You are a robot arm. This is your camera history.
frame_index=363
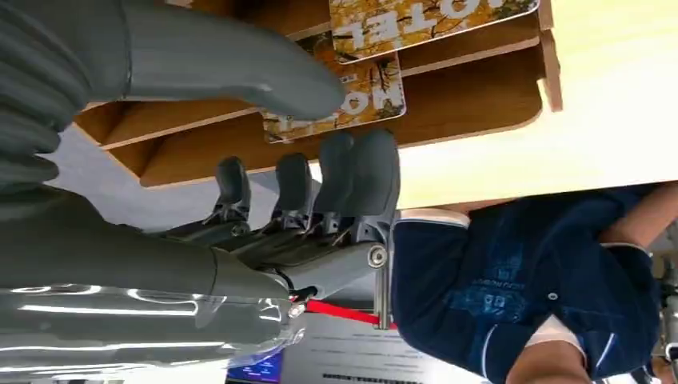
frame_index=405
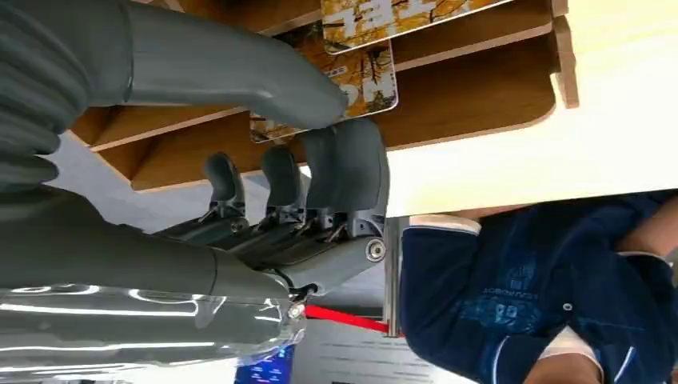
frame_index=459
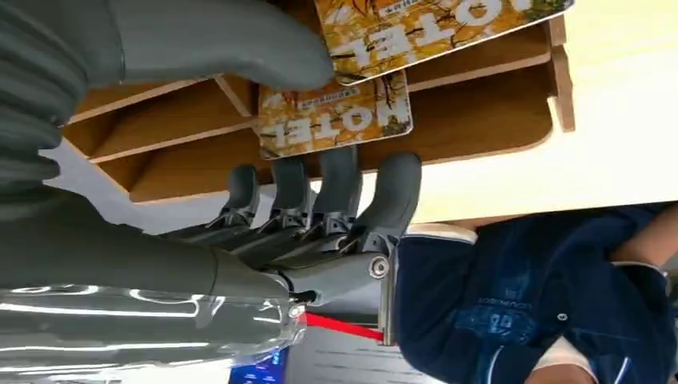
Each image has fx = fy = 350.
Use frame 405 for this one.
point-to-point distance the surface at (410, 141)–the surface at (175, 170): 5.1 inches
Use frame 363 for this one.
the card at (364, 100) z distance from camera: 5.1 inches
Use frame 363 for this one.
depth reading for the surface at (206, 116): 6.6 inches
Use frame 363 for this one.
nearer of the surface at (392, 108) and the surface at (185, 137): The surface at (392, 108)
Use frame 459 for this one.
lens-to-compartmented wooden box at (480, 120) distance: 5.3 inches
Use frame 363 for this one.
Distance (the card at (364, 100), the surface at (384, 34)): 1.0 inches
